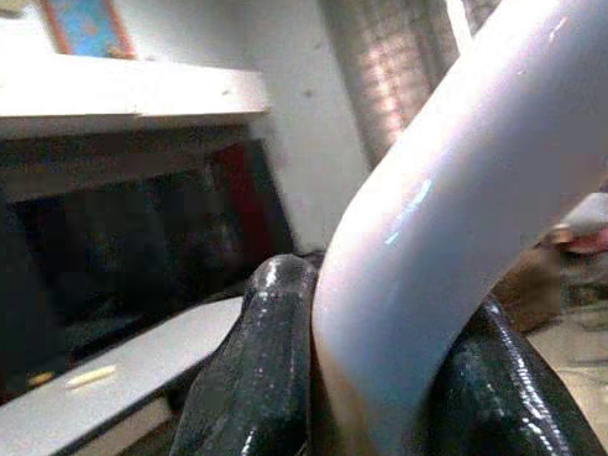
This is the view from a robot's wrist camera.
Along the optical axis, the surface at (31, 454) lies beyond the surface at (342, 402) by 0.844 meters.
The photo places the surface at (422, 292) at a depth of 0.062 meters.
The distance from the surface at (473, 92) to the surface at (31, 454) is 1.079 meters.
